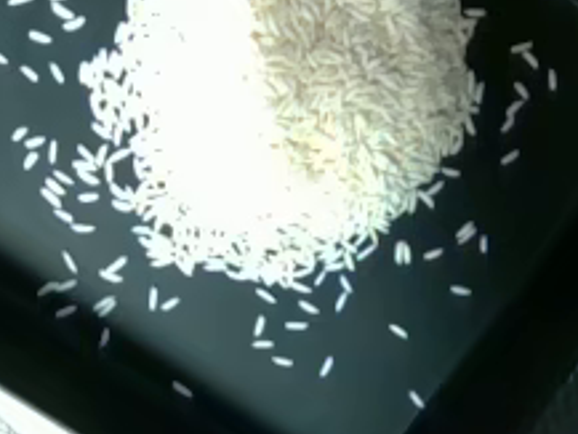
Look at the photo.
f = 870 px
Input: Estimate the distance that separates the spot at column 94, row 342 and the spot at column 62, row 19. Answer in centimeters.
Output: about 9.1cm
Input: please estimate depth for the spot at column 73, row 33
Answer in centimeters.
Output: about 24.5cm
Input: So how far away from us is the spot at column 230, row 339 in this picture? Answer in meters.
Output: about 0.256m
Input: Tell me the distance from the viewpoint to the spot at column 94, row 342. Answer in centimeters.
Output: about 25.3cm
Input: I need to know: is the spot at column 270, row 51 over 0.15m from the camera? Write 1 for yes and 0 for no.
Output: 1
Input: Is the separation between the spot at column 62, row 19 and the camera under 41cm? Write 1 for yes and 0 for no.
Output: 1
